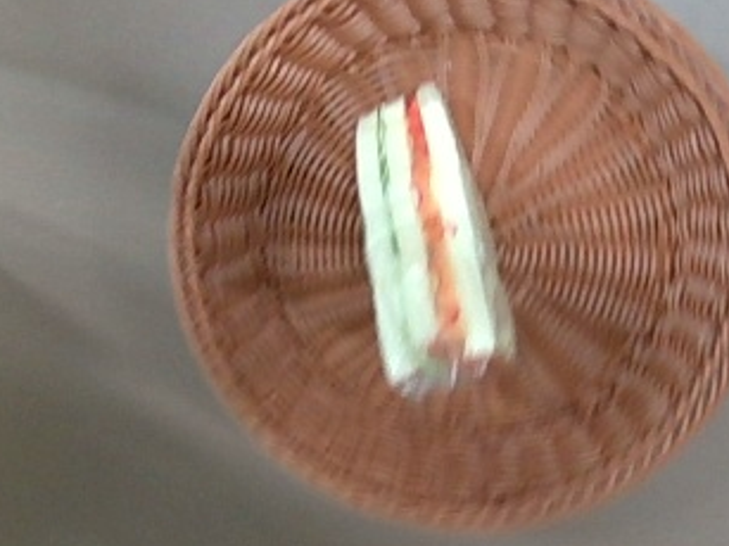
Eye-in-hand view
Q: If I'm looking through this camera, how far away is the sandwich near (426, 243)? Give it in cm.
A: 41.3 cm.
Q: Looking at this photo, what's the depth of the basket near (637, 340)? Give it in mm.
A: 484 mm.
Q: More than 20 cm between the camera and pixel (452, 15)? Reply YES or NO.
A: YES.
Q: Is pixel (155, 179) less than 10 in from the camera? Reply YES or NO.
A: NO.
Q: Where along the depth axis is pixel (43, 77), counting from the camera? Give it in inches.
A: 20.4 in.
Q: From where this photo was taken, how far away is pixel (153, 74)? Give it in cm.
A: 50.9 cm.
